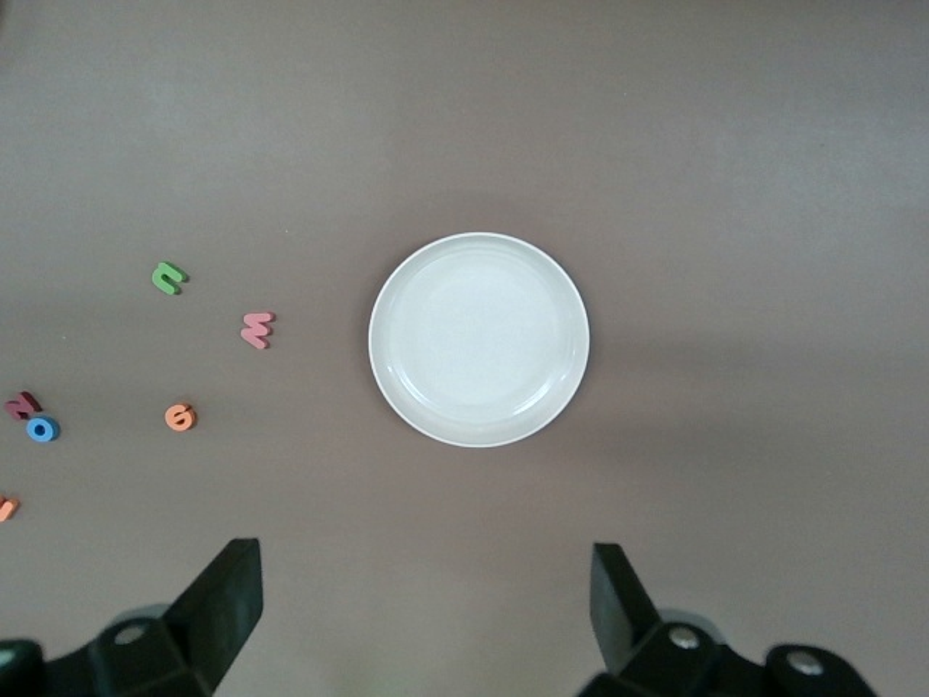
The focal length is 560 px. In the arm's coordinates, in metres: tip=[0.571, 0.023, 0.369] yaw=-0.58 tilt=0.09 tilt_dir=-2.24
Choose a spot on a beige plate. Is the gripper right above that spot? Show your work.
Beige plate: at (481, 337)
Where the gripper would land: (455, 333)
Offset right in the picture: about 0.024 m
Offset up in the picture: about -0.005 m
Picture right, in the arm's axes = (cos(yaw), sin(yaw)) = (cos(-0.58), sin(-0.58)) = (0.836, -0.548)
Picture up, in the arm's axes = (-sin(yaw), cos(yaw)) = (0.548, 0.836)
Move = offset right * picture right + offset up * picture up = 0.024 * (0.836, -0.548) + (-0.005) * (0.548, 0.836) = (0.017, -0.017) m
New position = tip + move = (0.571, 0.023) + (0.017, -0.017) = (0.588, 0.006) m
Length of the move = sqrt(0.017^2 + (-0.017)^2) = 0.024 m
Lined up (within 0.02 m)? 0.024 >= 0.02, so no
